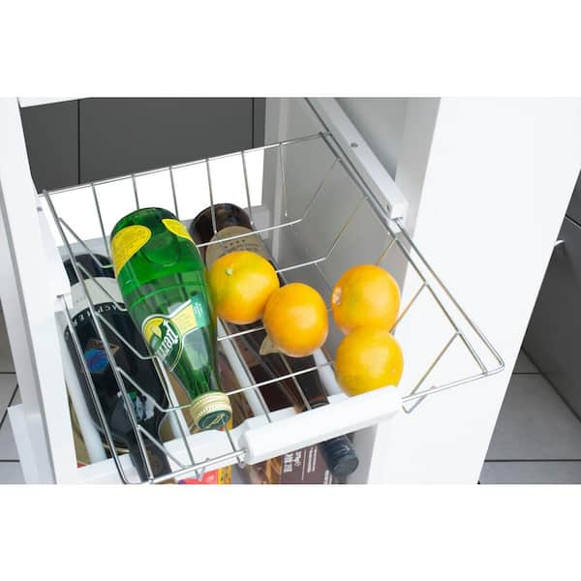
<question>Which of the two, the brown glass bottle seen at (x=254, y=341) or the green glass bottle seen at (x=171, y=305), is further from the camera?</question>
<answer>the brown glass bottle</answer>
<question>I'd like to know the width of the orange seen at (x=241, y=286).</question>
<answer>2.8 inches</answer>
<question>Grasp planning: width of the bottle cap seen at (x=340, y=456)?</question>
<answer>1.2 inches</answer>
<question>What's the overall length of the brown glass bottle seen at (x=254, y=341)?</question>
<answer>13.1 inches</answer>
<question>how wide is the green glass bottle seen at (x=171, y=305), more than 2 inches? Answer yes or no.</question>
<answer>yes</answer>
